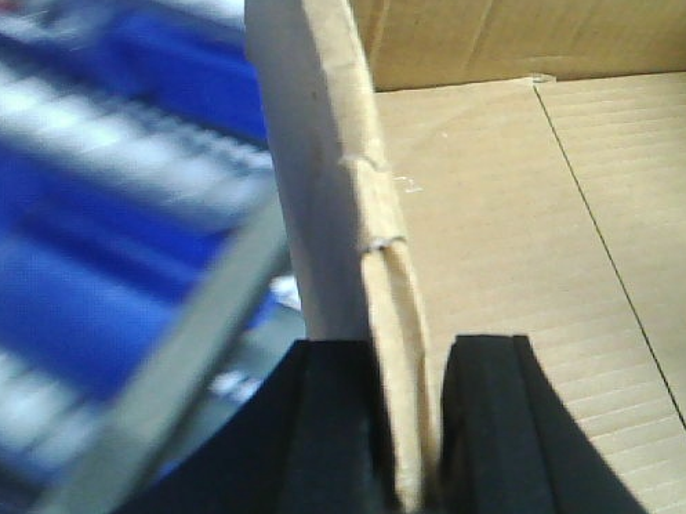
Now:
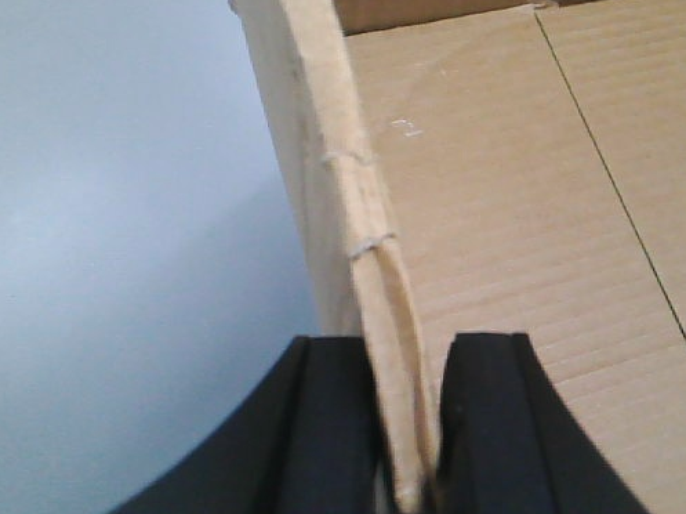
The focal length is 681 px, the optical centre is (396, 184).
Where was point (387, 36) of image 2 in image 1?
[390, 96]
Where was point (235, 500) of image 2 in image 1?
on the gripper
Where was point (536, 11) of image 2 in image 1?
[535, 84]
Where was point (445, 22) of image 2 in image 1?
[445, 86]
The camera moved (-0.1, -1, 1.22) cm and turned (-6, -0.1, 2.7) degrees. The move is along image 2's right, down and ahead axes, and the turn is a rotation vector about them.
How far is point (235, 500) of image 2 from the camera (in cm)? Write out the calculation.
Same point in image 1: it moves with the camera, so can't triangulate
Depth ≈ 6.6 cm
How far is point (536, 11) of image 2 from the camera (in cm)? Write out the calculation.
Same point in image 1: (535, 84)
Lens distortion: small
Corrected for the turn = (535, 84) rotated by (6, 0.1, -2.7) degrees = (533, 3)
Shift in y = 3 − 11 = -8 px, too small to triangulate
Depth ≈ 37.0 cm
